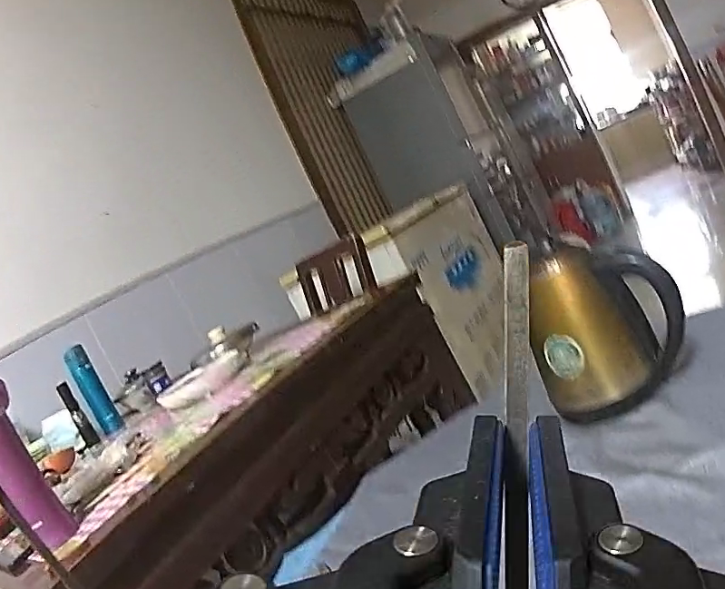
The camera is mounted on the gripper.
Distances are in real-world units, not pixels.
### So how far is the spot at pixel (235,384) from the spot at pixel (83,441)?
Approximately 0.584 m.

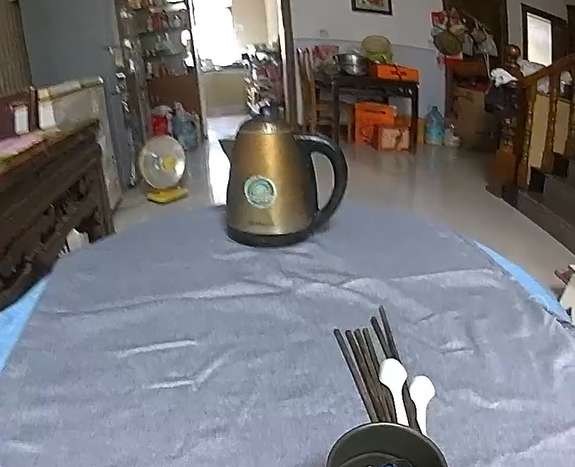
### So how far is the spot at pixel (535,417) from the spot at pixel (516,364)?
Approximately 0.089 m.

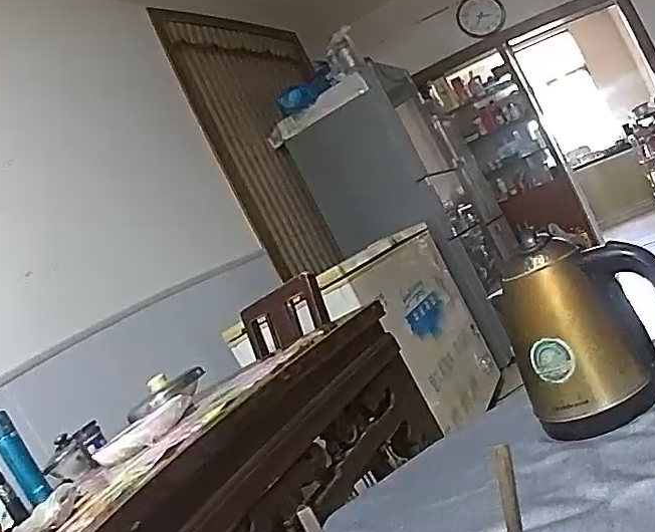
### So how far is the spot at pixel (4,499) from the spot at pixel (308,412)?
Approximately 0.732 m.

